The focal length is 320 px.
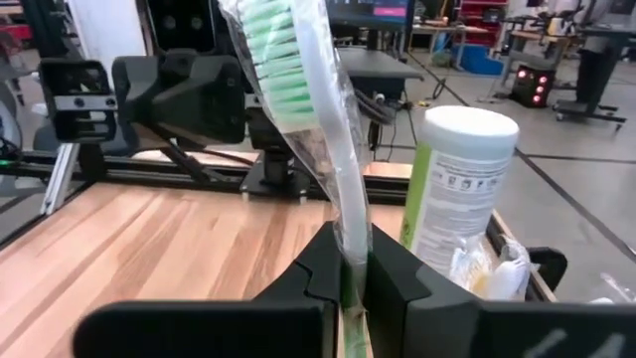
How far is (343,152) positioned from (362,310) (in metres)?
0.04

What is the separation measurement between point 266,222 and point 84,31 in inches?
159.60

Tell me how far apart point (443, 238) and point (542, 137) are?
11.668ft

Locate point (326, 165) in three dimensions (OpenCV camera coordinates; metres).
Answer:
(0.002, -0.003, 0.077)

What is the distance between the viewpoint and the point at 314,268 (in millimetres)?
71

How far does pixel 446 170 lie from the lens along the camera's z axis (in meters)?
0.36

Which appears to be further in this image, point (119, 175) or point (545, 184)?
point (545, 184)

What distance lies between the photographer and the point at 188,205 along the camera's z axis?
0.57 metres

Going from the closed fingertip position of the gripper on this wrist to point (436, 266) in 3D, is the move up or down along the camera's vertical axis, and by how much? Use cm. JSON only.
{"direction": "down", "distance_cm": 9.6}

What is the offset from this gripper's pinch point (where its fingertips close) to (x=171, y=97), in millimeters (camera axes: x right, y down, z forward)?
(-89, -62, 61)

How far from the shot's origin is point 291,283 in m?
0.06

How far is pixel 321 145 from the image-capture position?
0.08 metres

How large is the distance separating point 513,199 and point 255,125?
7.364 ft

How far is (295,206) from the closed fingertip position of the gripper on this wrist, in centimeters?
47.4

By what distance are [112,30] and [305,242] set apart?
13.072 feet

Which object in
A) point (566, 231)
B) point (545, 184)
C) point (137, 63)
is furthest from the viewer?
point (545, 184)

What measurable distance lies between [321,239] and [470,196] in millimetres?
327

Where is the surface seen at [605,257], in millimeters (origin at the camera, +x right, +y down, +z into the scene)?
(1570, 423, 1744)

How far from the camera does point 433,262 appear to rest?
42.4cm

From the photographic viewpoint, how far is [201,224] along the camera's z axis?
1.719 ft

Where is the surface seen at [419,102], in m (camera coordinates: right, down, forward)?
(1.241, -0.936, 3.932)

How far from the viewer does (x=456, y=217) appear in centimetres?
38.3

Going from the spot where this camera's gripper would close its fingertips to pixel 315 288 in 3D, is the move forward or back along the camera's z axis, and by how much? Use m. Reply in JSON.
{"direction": "back", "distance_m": 0.047}

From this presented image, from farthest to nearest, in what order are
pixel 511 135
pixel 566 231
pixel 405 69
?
pixel 566 231, pixel 405 69, pixel 511 135

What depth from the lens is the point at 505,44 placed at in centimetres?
499.4

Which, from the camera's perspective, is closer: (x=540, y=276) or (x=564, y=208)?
(x=540, y=276)

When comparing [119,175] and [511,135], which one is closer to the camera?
[511,135]
